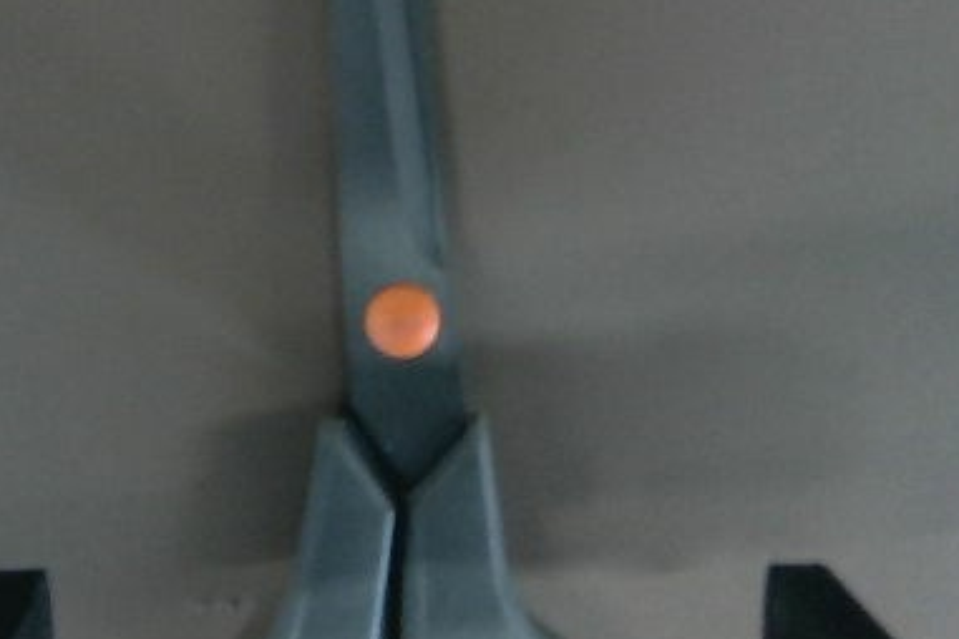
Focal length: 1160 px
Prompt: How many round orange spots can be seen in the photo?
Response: Just one.

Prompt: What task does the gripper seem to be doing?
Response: It seems to be positioned over a pair of scissors, perhaps to pick it up.

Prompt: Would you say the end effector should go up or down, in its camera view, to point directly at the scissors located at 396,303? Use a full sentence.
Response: To be aimed dead at the scissors located at 396,303, I should move in my camera view up.

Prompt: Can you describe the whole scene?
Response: A pair of scissors with dark blades and grey handles lies closed on a plain greyish-brown surface, with an orange pivot in the middle. The tip and the ends of the handles run out of view. Dark gripper parts show at the bottom left and bottom right corners, and soft shadows fall across the surface.

